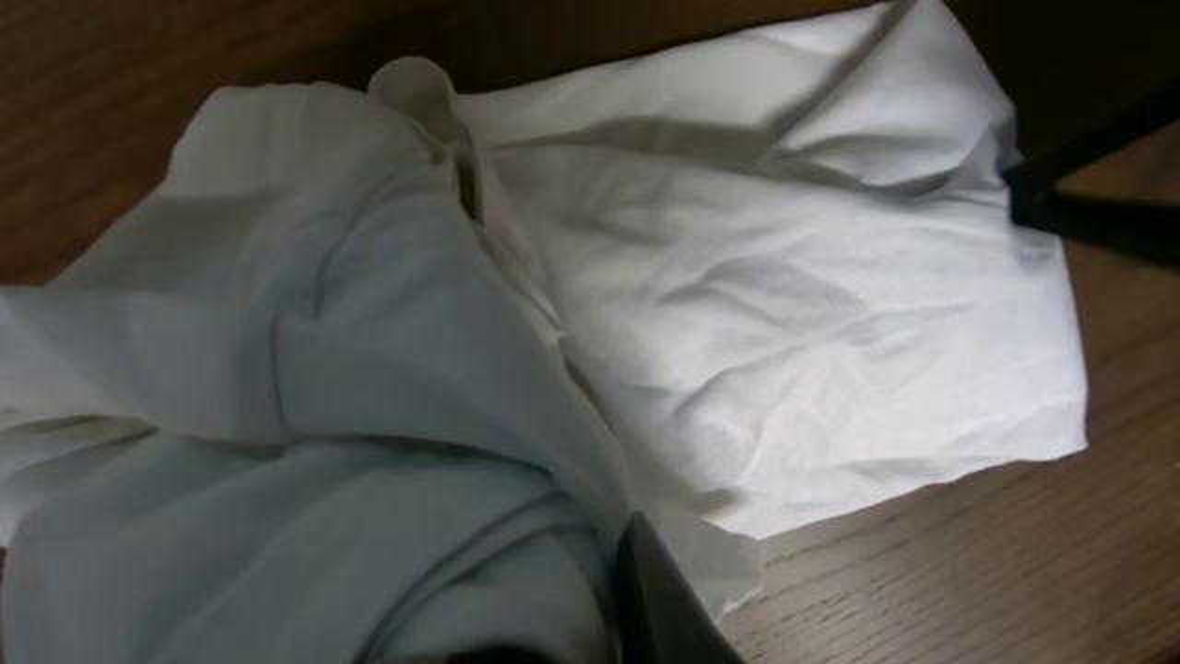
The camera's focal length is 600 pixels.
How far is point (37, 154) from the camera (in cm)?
23.1
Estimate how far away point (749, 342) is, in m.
0.200
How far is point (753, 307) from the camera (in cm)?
20.0
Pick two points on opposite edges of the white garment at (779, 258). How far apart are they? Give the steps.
True size ≈ 18.3 cm
Endpoints: (728, 37), (839, 513)
Size in pixels = √((839 - 728)² + (513 - 37)²) = 489 px
